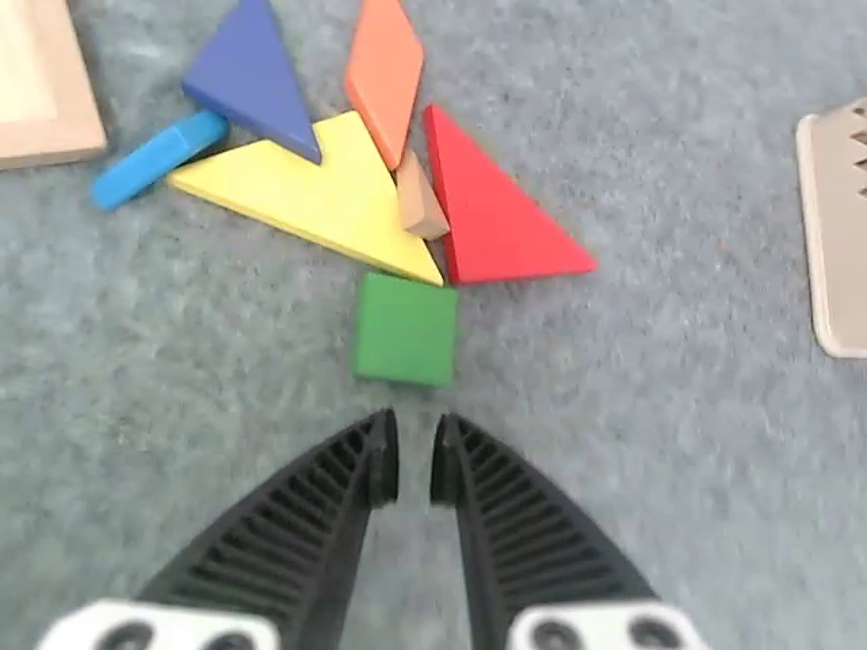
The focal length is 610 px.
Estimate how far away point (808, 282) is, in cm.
33.0
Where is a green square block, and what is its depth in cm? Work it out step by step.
Location: (404, 329)
Edge pixels: (400, 382), (410, 282)
Span in pixels = √((410 − 400)² + (382 − 282)²) = 100 px
Physical span ≈ 3.5 cm
Depth = focal length × physical span / span in pixels = 610 × 3.5 / 100 = 21.4 cm
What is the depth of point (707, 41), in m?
0.314
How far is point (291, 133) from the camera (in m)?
0.200
